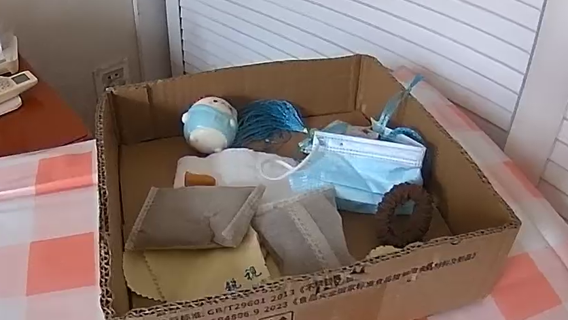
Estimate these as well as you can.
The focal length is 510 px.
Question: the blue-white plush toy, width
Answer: 4.9 cm

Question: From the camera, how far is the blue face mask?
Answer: 37.0 cm

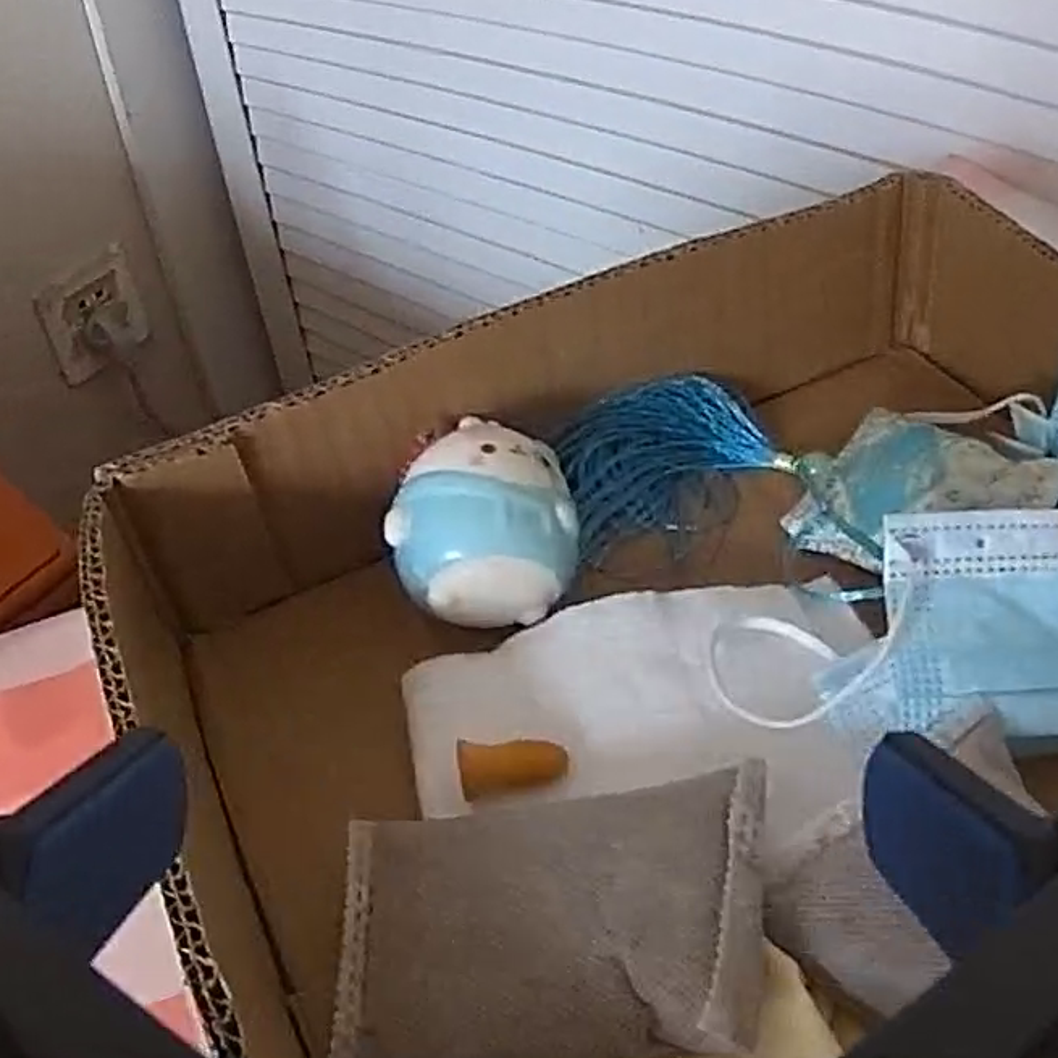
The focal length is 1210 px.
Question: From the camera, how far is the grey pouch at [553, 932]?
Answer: 21.3 cm

